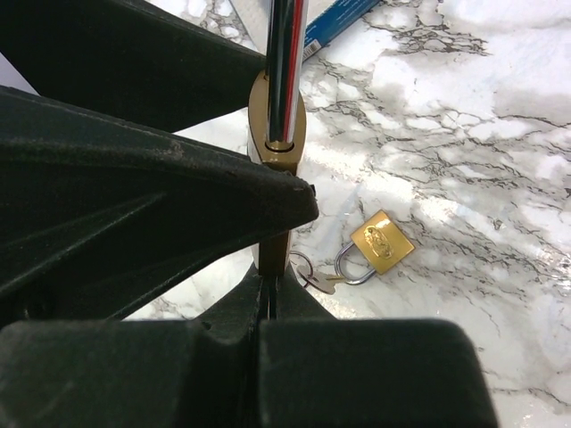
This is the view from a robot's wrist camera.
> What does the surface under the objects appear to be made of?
Marble, or a marble-look material
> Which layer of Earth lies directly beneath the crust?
The mantle lies directly beneath Earth's crust.
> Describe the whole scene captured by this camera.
Large black gripper fingers reach in from the left and bottom, close around a gold-coloured piece with a dark, red-striped shaft. Beyond them, a brass-coloured padlock lies near a key on a white surface with grey veins. Part of a blue item is visible near the top.
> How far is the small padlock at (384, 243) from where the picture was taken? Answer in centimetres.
24.5
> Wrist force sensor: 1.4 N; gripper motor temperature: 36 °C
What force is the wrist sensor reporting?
The wrist sensor is reporting a force of 1.4 N.
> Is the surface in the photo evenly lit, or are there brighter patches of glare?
There are brighter patches of glare on the shiny surface.
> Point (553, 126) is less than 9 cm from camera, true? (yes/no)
no
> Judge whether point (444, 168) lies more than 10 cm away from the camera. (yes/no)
yes
